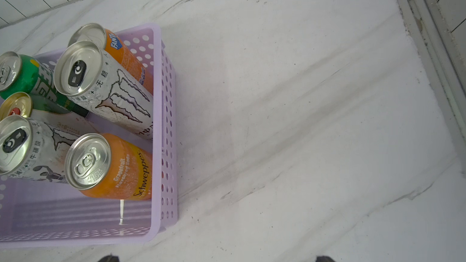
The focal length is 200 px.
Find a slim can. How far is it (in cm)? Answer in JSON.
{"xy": [91, 78], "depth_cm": 18.5}
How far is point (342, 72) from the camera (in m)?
0.281
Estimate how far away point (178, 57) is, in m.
0.348
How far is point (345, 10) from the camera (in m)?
0.301
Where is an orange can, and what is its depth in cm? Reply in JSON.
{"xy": [107, 166], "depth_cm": 19.7}
